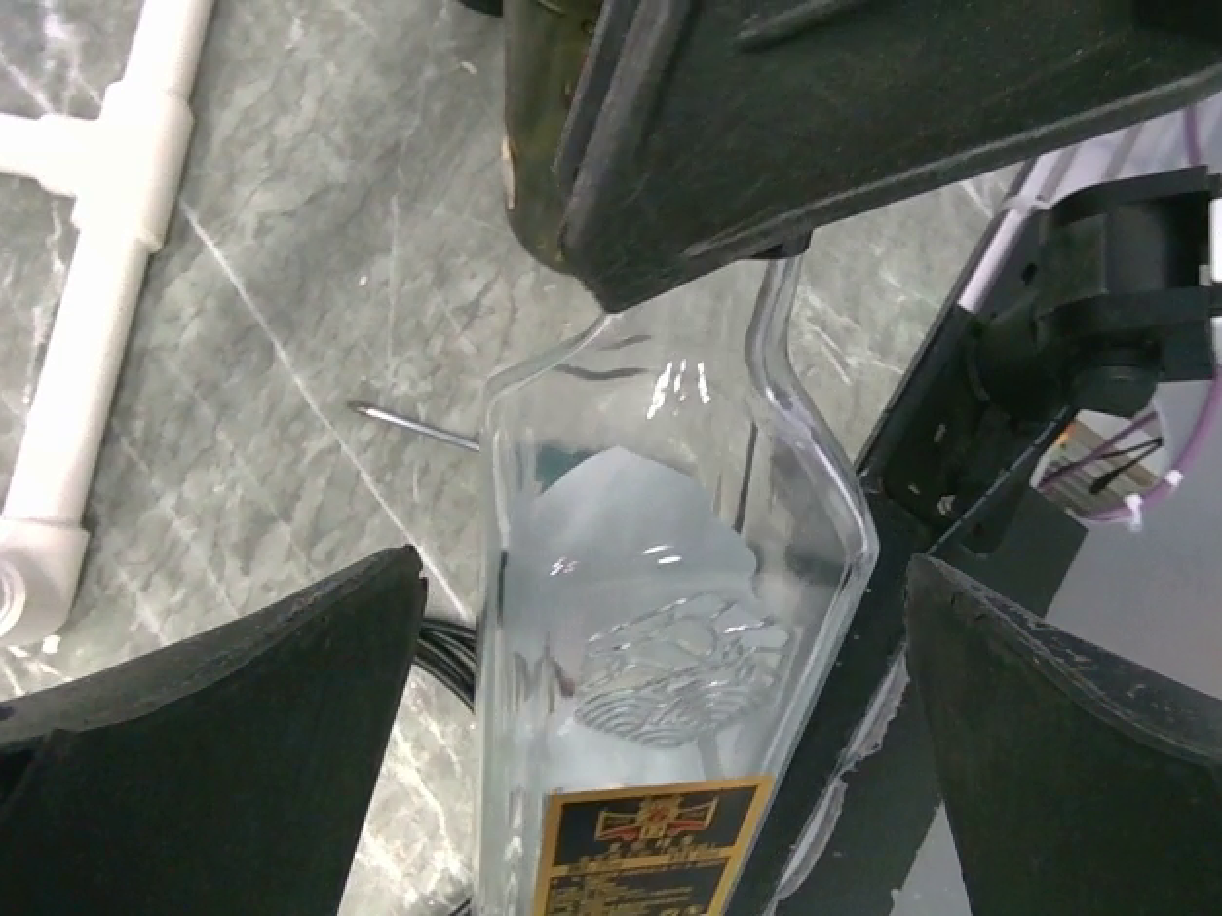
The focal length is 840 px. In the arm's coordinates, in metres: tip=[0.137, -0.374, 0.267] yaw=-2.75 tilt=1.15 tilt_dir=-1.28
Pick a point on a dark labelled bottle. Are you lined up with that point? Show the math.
Dark labelled bottle: pixel (534, 121)
Going straight down, the gripper lands at: (661, 571)
Offset right in the picture: about -0.027 m
Offset up in the picture: about 0.179 m
Picture right, in the arm's axes = (cos(yaw), sin(yaw)) = (cos(-2.75), sin(-2.75)) = (-0.924, -0.382)
Picture up, in the arm's axes = (-sin(yaw), cos(yaw)) = (0.382, -0.924)
Move = offset right * picture right + offset up * picture up = -0.027 * (-0.924, -0.382) + 0.179 * (0.382, -0.924) = (0.093, -0.155) m
New position = tip + move = (0.137, -0.374) + (0.093, -0.155) = (0.230, -0.529) m
Distance to move = sqrt(0.093^2 + (-0.155)^2) = 0.181 m
Lined up (within 0.02 m)? 0.181 >= 0.02, so no
